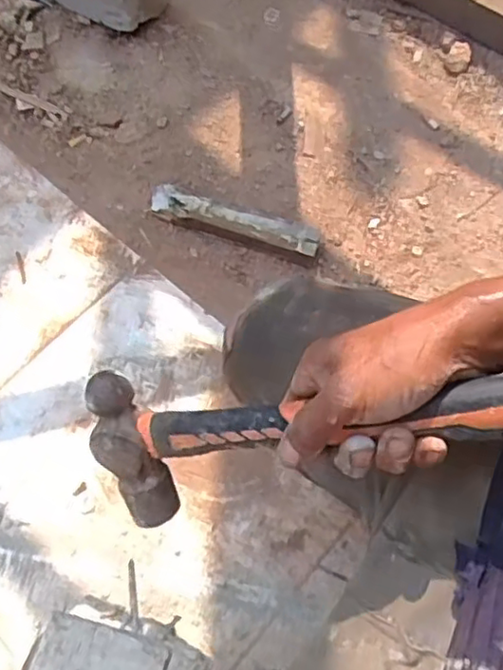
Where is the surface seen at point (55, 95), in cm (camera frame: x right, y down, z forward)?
(-27.9, -34.1, 90.2)

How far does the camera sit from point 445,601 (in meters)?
0.424

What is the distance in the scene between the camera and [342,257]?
821mm

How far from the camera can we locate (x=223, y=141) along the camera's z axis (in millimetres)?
889

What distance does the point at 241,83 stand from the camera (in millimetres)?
921

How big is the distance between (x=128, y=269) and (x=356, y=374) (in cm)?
51.1

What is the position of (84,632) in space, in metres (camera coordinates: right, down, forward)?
(-0.074, 0.132, 0.296)

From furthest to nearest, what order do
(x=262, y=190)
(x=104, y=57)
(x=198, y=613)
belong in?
(x=104, y=57), (x=262, y=190), (x=198, y=613)

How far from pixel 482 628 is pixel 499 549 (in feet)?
0.154

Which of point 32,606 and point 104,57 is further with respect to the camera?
point 104,57

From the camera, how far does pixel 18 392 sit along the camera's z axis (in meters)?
0.758

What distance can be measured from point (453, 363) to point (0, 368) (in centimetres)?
58.1

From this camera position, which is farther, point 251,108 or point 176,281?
point 251,108

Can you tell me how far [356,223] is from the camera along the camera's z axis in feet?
2.756

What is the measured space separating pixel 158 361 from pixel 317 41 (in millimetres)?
535

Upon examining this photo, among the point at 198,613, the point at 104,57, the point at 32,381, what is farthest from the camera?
the point at 104,57

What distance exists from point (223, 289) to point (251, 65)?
1.187ft

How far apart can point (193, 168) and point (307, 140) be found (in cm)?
16.4

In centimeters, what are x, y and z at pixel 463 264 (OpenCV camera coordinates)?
(26.5, -8.9, 81.3)

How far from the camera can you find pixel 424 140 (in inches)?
34.80

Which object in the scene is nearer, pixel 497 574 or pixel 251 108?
pixel 497 574

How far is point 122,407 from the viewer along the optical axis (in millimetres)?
454

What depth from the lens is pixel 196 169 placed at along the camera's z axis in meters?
0.868
